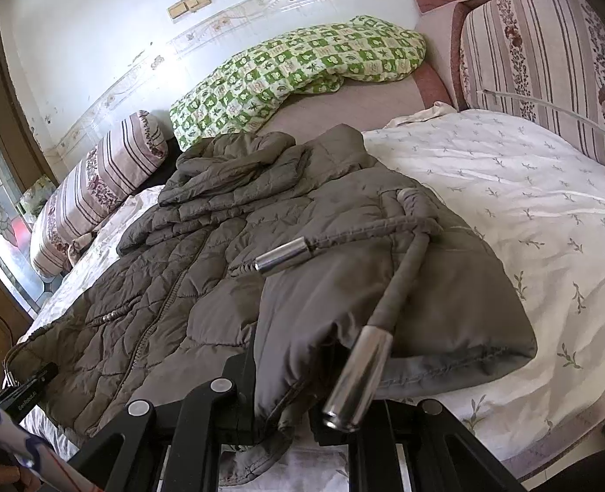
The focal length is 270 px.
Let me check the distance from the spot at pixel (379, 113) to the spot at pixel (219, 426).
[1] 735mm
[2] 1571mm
1
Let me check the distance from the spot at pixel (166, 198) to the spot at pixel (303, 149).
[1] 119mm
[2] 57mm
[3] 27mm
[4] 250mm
4
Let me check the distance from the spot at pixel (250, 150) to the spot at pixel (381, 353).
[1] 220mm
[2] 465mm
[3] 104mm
2
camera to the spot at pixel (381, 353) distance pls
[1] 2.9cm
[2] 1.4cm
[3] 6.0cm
3
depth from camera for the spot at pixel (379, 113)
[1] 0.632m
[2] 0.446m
1
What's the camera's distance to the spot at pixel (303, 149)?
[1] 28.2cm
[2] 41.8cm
2
